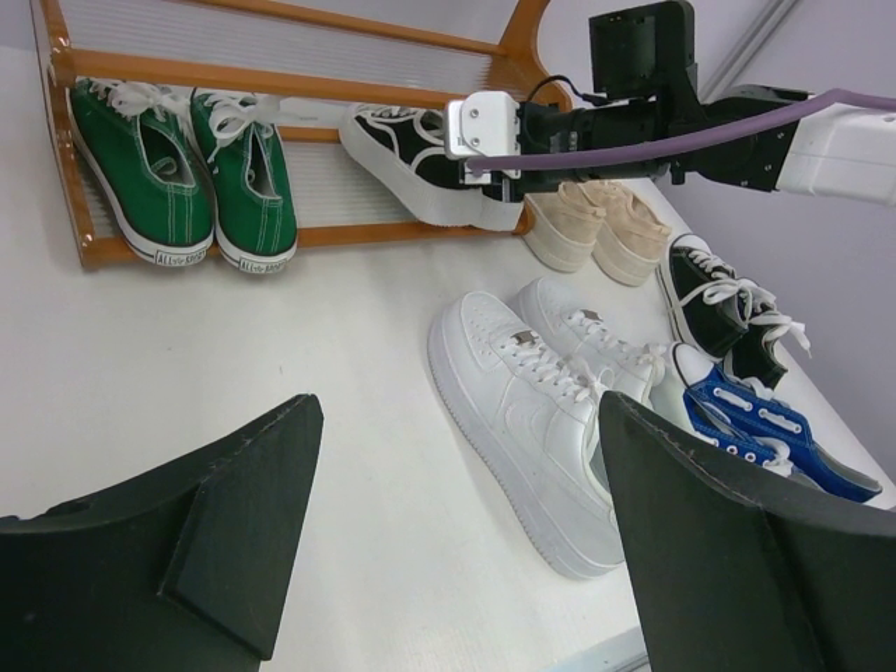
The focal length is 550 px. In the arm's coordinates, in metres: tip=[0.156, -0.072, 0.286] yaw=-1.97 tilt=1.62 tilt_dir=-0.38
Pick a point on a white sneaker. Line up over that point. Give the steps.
White sneaker: pixel (546, 304)
Spot straight below the gripper: (288, 648)
Offset right in the image ≈ 0.186 m
Offset up in the image ≈ 0.327 m
Image right, in the arm's axes = (cos(yaw), sin(yaw)) = (cos(-1.97), sin(-1.97)) = (-0.389, -0.921)
Image up, in the arm's axes = (-sin(yaw), cos(yaw)) = (0.921, -0.389)
Move = offset right * image right + offset up * image up = 0.186 * (-0.389, -0.921) + 0.327 * (0.921, -0.389) = (0.229, -0.299) m
Target = tip + move = (0.156, -0.072) + (0.229, -0.299) = (0.385, -0.371) m
Length of the move = sqrt(0.229^2 + (-0.299)^2) = 0.377 m
Lined up before the move (within 0.02 m)? 0.377 >= 0.02, so no
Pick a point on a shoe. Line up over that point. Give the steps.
Shoe: pixel (524, 409)
Spot straight below the gripper: (288, 648)
Offset right in the image ≈ 0.141 m
Offset up in the image ≈ 0.175 m
Image right, in the arm's axes = (cos(yaw), sin(yaw)) = (cos(-1.97), sin(-1.97)) = (-0.389, -0.921)
Image up, in the arm's axes = (-sin(yaw), cos(yaw)) = (0.921, -0.389)
Move = offset right * image right + offset up * image up = 0.141 * (-0.389, -0.921) + 0.175 * (0.921, -0.389) = (0.106, -0.198) m
Target = tip + move = (0.156, -0.072) + (0.106, -0.198) = (0.262, -0.270) m
Length of the move = sqrt(0.106^2 + (-0.198)^2) = 0.225 m
Lined up before the move (within 0.02 m)? 0.225 >= 0.02, so no
